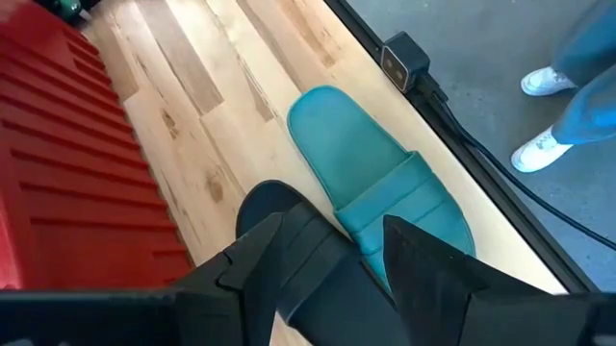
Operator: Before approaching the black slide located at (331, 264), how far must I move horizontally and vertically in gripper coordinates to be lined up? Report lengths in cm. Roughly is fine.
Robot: You'd move 1 centimetre right and 12 centimetres down.
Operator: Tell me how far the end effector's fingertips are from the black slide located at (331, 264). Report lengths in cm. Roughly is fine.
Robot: I'd put it at 19 centimetres.
